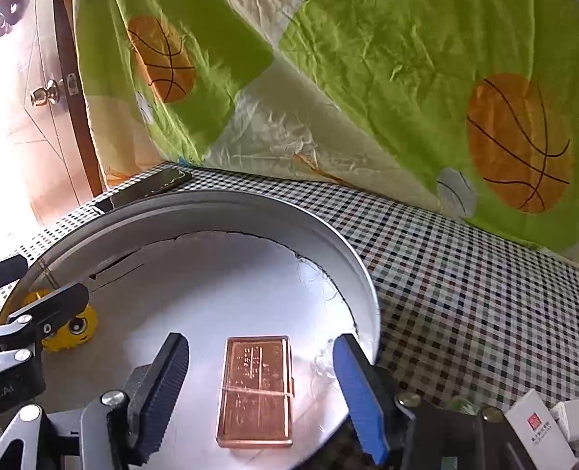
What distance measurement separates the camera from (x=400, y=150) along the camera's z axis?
0.35m

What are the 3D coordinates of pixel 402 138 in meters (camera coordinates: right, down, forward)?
(0.139, -0.118, 0.337)

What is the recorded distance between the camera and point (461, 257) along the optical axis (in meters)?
0.30

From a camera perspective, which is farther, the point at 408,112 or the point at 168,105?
the point at 168,105

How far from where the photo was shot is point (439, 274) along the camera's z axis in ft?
0.92

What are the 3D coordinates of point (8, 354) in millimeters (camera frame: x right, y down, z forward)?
(-111, 45, 73)

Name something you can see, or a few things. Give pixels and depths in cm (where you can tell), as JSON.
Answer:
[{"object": "white boxes", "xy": [570, 433]}, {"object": "copper case", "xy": [256, 392], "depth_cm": 15.5}, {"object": "round tray", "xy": [364, 286], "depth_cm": 18.3}]

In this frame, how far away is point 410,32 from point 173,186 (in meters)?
0.39

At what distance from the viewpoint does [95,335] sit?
201 mm

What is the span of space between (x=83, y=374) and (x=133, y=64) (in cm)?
49.0

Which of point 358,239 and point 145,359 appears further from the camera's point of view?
point 358,239

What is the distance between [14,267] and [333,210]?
1.129 ft

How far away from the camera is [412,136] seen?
32.6 centimetres

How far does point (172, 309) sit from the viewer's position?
230 mm

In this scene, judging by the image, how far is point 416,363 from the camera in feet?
0.64

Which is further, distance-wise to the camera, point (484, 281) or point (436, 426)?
point (484, 281)

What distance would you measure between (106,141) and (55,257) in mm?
417

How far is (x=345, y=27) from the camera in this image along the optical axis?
0.905 ft
